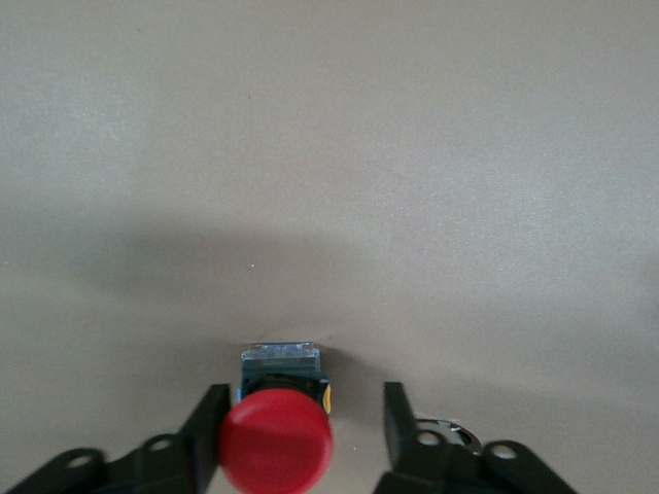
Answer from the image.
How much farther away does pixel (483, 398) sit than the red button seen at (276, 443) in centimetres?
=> 6.5
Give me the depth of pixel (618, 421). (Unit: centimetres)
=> 20.7
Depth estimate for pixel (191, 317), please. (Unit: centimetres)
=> 20.0
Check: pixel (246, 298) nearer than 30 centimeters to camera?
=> yes
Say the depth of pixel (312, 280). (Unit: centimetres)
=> 19.9
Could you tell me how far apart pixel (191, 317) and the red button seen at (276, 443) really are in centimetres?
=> 8.6
